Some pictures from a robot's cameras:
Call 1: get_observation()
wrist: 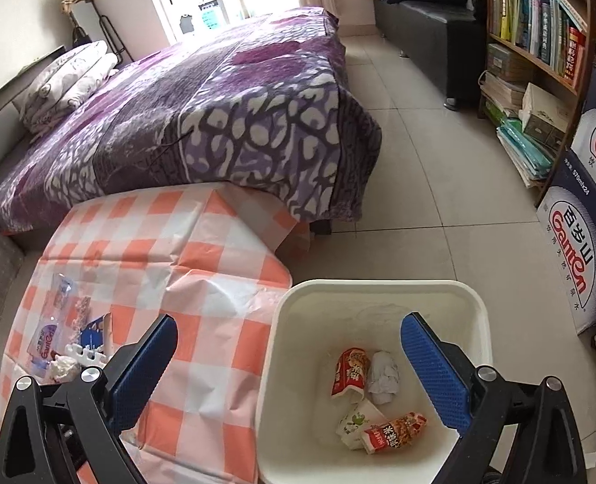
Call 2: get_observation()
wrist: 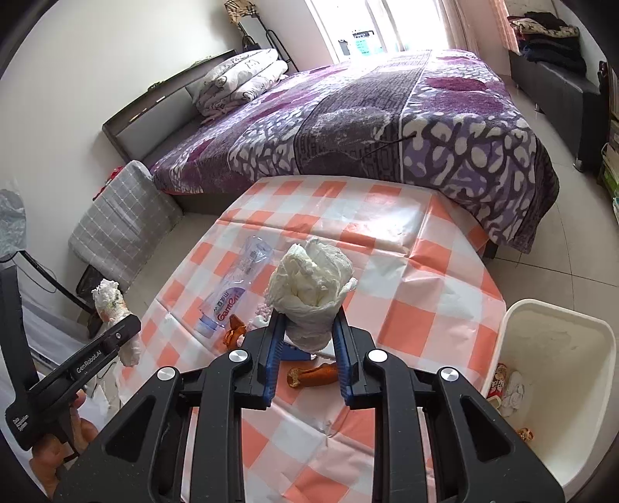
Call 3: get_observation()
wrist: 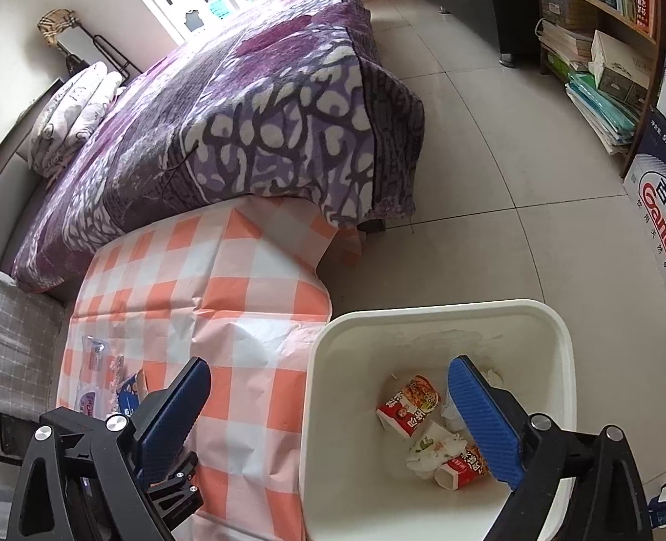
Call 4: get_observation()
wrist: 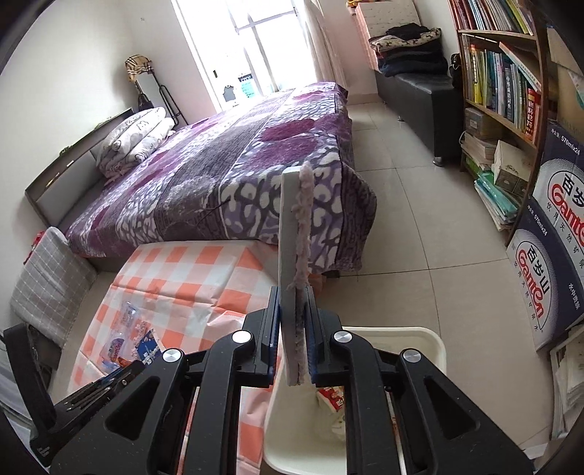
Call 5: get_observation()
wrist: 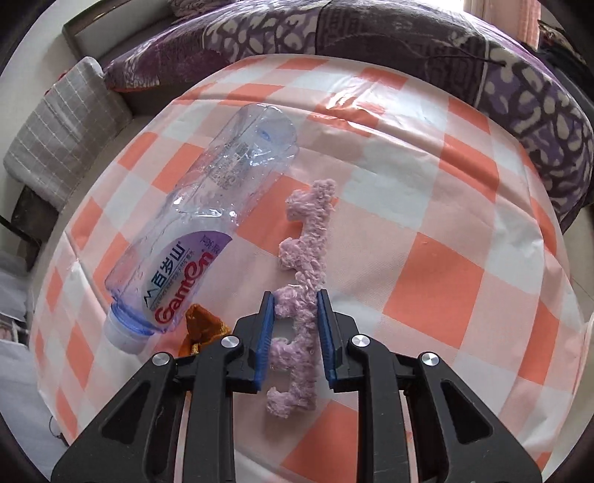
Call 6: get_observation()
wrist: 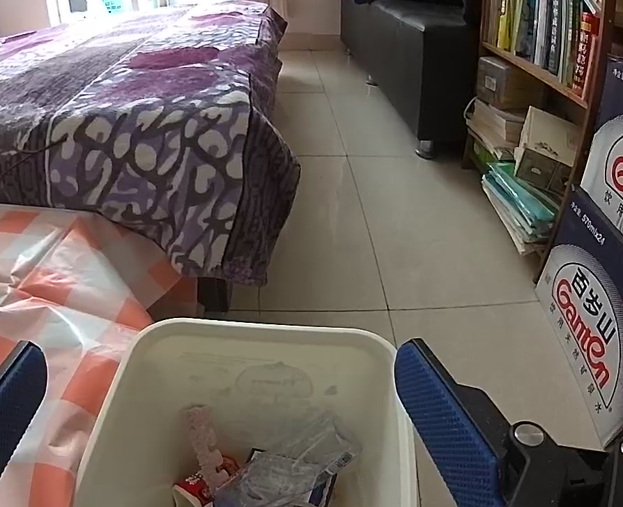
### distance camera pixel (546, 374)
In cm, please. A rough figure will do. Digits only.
64

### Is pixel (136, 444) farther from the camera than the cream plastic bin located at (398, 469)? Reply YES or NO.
YES

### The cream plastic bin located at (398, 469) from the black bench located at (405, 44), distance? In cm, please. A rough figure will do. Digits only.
117

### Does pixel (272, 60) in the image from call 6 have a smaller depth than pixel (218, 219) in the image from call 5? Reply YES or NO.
NO

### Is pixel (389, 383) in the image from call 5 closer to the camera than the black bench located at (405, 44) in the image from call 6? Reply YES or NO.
YES

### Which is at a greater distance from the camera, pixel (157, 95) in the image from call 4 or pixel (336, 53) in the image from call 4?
pixel (157, 95) in the image from call 4

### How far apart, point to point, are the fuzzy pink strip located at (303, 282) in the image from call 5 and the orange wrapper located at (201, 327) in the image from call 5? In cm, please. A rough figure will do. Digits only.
6

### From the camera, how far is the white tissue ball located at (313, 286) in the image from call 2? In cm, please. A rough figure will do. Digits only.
10

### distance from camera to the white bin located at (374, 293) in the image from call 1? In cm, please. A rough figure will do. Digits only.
29

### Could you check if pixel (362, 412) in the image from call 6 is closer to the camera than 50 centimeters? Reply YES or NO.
YES

